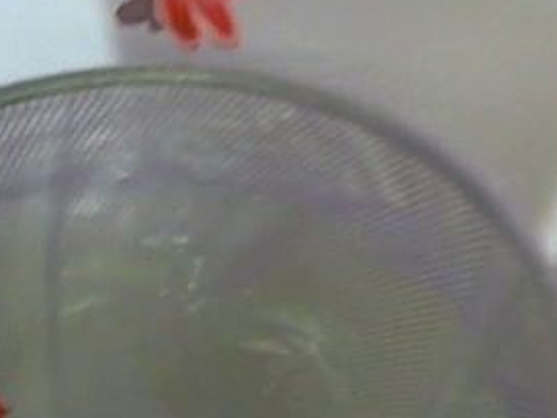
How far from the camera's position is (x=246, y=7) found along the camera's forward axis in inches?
18.46

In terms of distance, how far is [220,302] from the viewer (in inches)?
15.71

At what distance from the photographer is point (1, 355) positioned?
368mm

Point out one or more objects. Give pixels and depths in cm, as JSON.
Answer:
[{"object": "bin", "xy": [408, 273], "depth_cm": 31.4}]

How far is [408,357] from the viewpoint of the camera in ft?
1.108

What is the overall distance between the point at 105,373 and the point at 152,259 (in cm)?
7.9

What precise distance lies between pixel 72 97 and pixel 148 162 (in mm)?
41

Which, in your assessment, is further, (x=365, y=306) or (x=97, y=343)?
(x=97, y=343)

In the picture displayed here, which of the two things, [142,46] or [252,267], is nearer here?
[252,267]

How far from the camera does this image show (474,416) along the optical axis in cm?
29.4

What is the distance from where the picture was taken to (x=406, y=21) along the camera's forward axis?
461mm

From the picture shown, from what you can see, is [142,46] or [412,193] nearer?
[412,193]

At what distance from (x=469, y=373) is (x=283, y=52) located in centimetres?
26.0

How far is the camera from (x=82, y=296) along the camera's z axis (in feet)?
1.243

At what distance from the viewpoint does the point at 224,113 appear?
0.319m

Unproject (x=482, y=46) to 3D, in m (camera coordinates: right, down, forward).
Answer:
(0.121, -0.097, 0.465)

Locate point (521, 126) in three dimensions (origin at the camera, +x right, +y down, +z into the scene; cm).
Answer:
(15.7, -5.4, 50.4)

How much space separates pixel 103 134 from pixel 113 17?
0.186m
